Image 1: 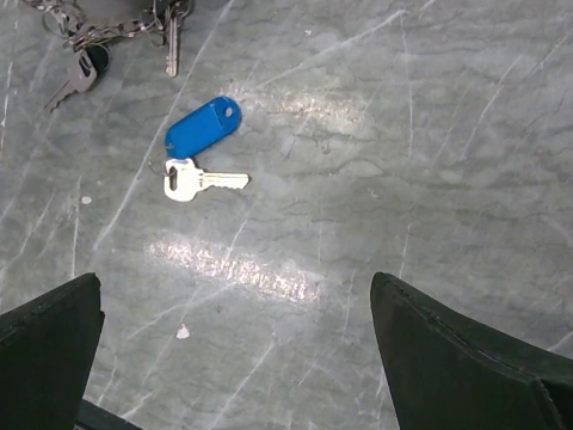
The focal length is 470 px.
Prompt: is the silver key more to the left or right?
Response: left

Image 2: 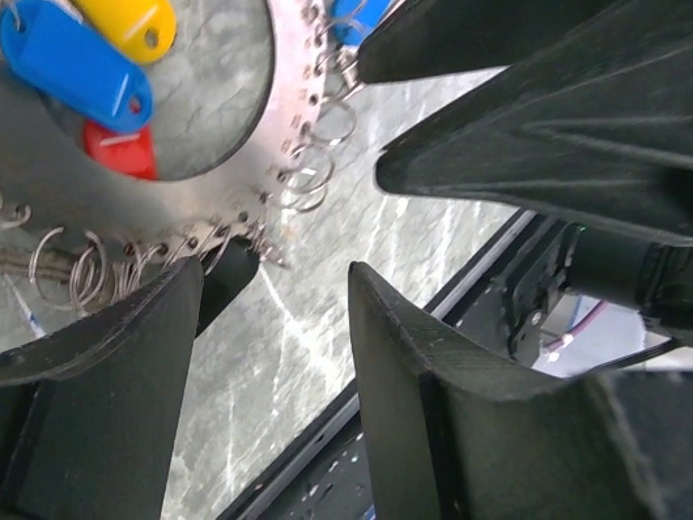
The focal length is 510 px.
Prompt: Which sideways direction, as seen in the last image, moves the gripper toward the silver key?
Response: left

